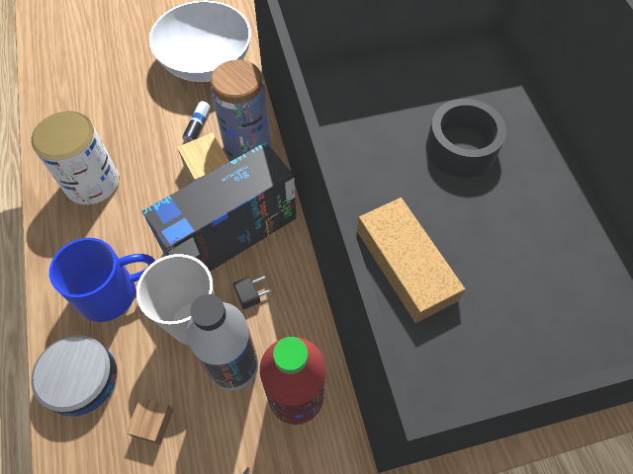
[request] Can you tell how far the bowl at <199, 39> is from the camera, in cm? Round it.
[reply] 90 centimetres
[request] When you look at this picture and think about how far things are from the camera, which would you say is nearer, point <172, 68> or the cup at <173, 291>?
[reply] The cup at <173, 291>
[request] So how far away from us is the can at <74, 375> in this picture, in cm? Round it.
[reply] 62 centimetres
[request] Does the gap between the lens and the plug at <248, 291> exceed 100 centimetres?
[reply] No
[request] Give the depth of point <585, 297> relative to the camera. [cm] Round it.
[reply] 70 centimetres
